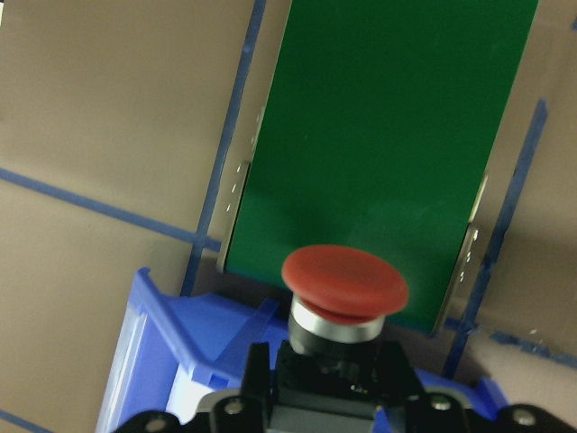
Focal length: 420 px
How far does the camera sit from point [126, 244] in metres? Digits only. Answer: 0.387
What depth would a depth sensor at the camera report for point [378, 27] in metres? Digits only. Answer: 0.268
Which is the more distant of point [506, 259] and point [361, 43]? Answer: point [506, 259]
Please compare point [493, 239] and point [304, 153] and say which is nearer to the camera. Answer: point [304, 153]
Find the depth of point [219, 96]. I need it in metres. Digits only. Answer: 0.360
